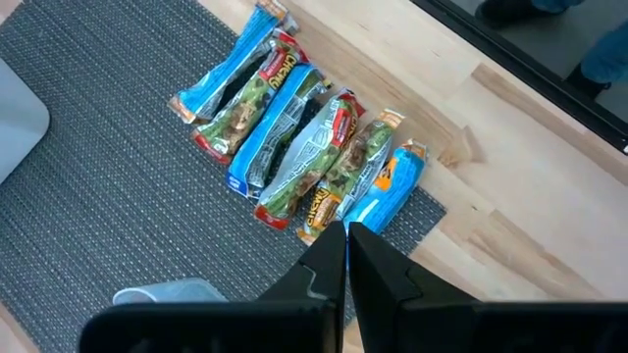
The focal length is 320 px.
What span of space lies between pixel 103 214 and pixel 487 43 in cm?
39.3

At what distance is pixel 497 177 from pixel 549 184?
0.041 m

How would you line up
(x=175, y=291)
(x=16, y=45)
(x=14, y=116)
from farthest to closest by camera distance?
(x=16, y=45)
(x=14, y=116)
(x=175, y=291)

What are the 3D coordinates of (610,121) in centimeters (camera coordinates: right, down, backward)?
(23.9, -4.8, -25.5)

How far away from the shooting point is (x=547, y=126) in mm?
262

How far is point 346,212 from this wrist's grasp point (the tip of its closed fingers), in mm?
151

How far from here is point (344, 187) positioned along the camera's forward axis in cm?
26.1

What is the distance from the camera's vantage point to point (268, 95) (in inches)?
10.78

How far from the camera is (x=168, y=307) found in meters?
0.035

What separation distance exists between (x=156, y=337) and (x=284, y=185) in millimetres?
226

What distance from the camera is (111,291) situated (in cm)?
30.3

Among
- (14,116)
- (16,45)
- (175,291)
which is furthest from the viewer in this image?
(16,45)

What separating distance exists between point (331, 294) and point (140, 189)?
30.4 cm

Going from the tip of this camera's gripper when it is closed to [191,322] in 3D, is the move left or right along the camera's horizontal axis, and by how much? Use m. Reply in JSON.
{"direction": "left", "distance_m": 0.024}

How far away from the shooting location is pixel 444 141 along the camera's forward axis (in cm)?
27.2

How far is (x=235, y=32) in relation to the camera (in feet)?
1.016

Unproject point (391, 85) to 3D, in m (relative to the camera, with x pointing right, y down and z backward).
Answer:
(0.066, -0.084, -0.283)

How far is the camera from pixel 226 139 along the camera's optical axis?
282 mm

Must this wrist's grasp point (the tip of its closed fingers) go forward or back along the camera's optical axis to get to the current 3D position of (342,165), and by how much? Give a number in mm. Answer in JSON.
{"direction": "forward", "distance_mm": 151}

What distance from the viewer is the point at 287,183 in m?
0.262

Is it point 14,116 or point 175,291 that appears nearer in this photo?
point 175,291

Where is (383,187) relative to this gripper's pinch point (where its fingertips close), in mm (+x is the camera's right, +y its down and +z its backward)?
(43, -13, -147)

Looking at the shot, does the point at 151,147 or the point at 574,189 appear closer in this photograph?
the point at 574,189

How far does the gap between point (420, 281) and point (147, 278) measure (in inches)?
12.00

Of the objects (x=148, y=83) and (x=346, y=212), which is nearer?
(x=346, y=212)

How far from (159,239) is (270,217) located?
121 mm

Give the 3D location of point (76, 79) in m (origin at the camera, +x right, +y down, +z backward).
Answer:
(-0.253, -0.105, -0.330)
